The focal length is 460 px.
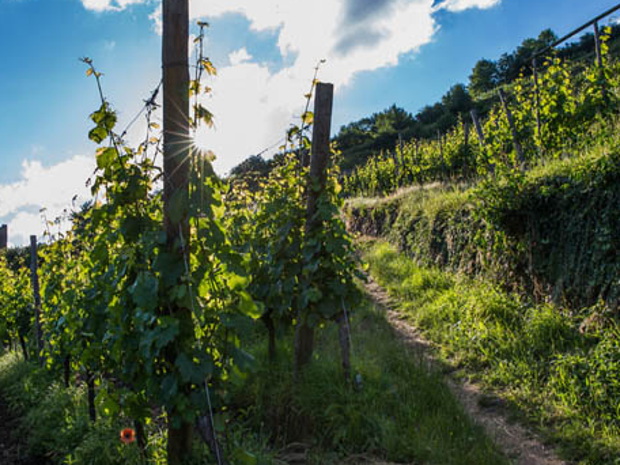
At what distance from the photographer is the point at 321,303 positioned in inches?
180

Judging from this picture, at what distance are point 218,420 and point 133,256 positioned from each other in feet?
3.40

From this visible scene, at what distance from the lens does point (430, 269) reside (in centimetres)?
895

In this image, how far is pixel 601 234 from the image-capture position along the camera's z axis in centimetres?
501

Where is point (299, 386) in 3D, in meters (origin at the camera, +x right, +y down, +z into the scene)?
(-0.10, 1.43, 4.22)

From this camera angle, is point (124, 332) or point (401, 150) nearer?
point (124, 332)

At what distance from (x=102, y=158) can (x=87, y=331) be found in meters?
1.42

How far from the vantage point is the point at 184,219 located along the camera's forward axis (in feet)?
8.32

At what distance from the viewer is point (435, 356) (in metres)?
5.88

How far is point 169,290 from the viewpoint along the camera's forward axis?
2.49 m

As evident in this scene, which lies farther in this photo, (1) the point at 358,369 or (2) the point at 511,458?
(1) the point at 358,369

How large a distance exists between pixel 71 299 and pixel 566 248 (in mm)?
5410

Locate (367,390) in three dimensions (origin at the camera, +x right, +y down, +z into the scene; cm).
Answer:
(53, 148, 429)

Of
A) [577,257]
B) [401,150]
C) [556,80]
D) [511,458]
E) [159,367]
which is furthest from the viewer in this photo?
[401,150]

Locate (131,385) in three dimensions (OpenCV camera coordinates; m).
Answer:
(-1.07, 0.91, 2.67)

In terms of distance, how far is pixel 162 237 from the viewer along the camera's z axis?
247 centimetres

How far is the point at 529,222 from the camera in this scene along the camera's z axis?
20.5 feet

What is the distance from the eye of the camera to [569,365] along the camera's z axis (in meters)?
4.47

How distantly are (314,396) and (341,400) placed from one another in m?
0.25

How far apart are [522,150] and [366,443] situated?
297 inches

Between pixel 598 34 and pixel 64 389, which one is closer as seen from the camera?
pixel 64 389

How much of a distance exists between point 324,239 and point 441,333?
9.08ft

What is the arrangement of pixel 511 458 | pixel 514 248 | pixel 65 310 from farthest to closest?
pixel 514 248
pixel 65 310
pixel 511 458
